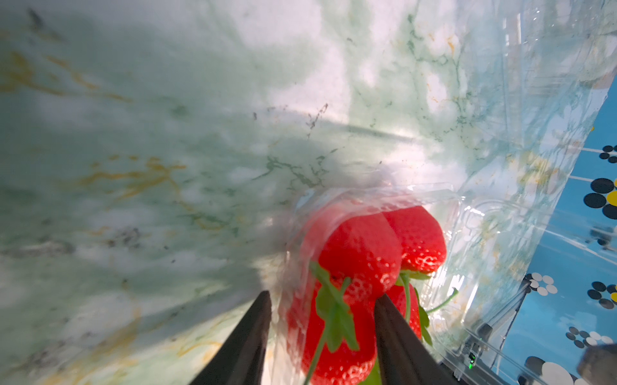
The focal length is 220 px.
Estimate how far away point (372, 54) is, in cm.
9.5
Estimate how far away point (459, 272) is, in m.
0.239
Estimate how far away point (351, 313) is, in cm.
8.2
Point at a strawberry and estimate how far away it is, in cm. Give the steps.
Location: (416, 227)
Endpoints: (408, 208), (429, 273)
Apparent span = √((429 - 408)² + (273 - 208)²) = 68 px
True span ≈ 3.3 cm
Depth = focal length · true span / apparent span = 220 · 3.3 / 68 = 10.7 cm
